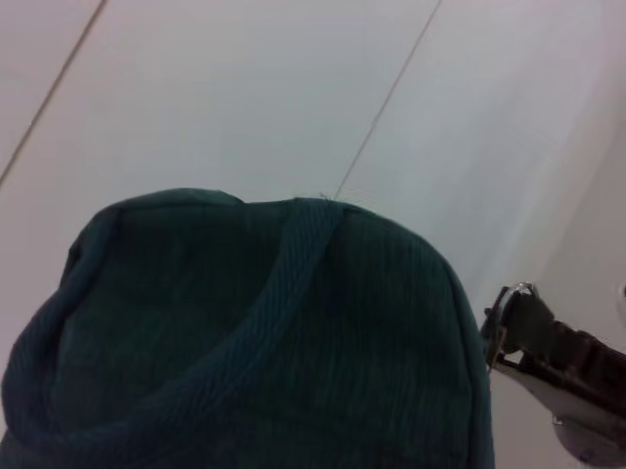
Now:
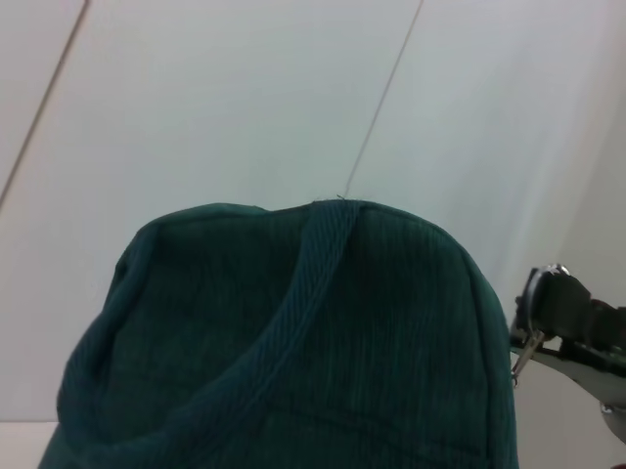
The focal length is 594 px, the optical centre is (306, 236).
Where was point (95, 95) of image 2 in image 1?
[107, 79]
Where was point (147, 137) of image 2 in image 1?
[152, 124]
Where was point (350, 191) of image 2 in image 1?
[340, 196]
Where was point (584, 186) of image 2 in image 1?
[567, 216]
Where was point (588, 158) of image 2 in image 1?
[573, 190]
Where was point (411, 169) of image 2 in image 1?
[400, 182]
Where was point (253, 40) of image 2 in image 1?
[263, 43]
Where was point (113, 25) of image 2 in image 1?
[132, 15]
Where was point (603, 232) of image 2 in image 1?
[580, 262]
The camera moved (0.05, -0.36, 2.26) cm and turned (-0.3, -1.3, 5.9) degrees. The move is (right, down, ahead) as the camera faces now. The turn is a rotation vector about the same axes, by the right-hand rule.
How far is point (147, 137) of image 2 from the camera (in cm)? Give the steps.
Same point in image 1: (152, 124)
Lens distortion: small
Without the rotation = (152, 124) rotated by (0.3, 1.3, -5.9) degrees = (155, 137)
Disparity in x = 155 - 147 = 8 px, too small to triangulate
Estimated depth ≈ 45.2 cm
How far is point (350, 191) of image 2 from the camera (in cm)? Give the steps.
Same point in image 1: (340, 196)
Lens distortion: small
Without the rotation = (340, 196) rotated by (0.3, 1.3, -5.9) degrees = (349, 189)
Disparity in y = 189 - 191 = -2 px, too small to triangulate
Estimated depth ≈ 67.2 cm
